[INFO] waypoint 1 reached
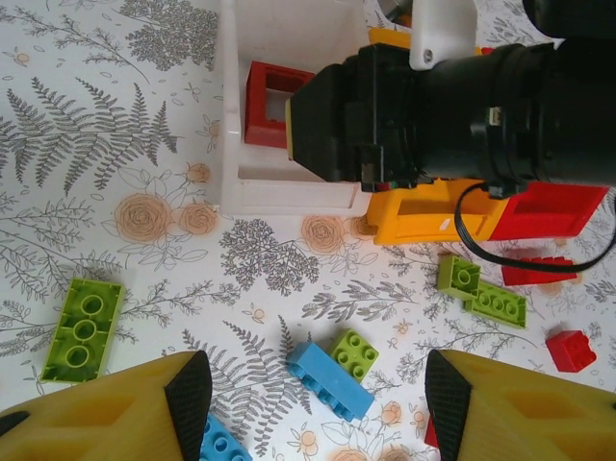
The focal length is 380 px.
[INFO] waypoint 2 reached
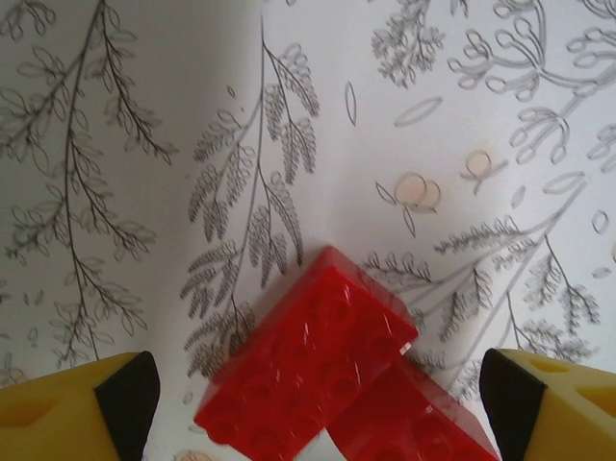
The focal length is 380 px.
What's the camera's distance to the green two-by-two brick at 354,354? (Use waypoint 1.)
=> I'd say 11.4in.
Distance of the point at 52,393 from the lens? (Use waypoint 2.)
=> I'd estimate 2.8in.
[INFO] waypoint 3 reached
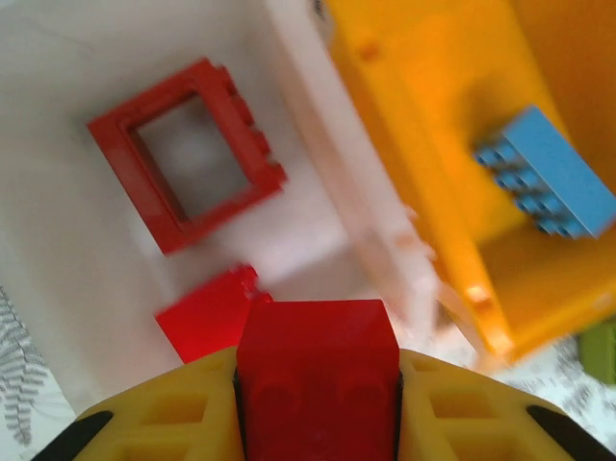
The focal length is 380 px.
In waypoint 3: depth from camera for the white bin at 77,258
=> About 5.4in.
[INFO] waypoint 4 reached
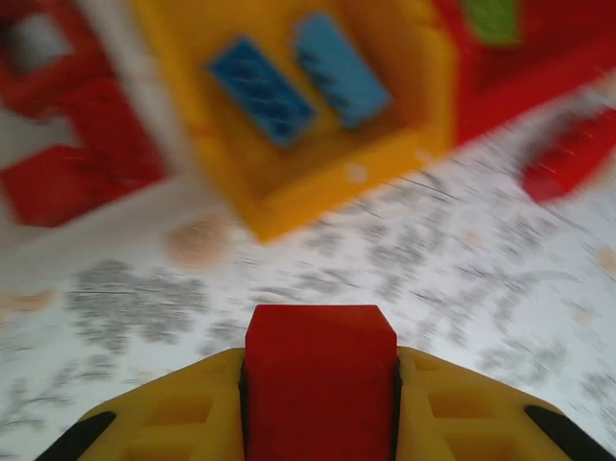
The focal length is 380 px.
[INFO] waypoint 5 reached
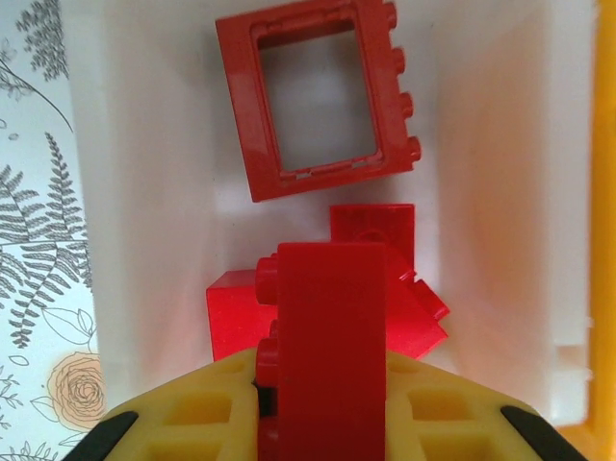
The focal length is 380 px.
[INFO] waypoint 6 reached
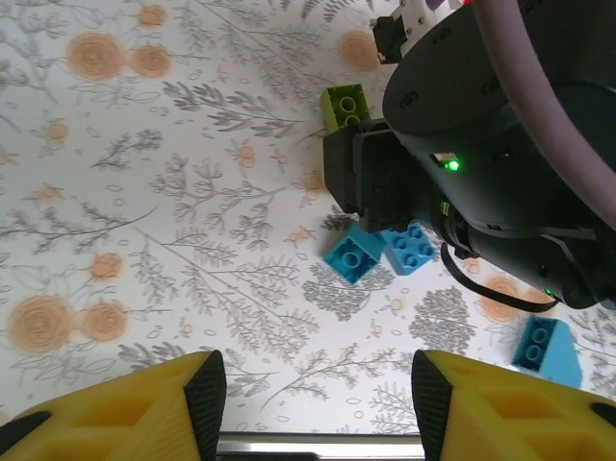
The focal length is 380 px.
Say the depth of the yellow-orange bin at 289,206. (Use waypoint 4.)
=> Approximately 7.8in.
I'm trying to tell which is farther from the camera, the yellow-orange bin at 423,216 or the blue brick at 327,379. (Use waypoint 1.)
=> Looks like the yellow-orange bin.
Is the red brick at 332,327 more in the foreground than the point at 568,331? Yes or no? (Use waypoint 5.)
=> yes
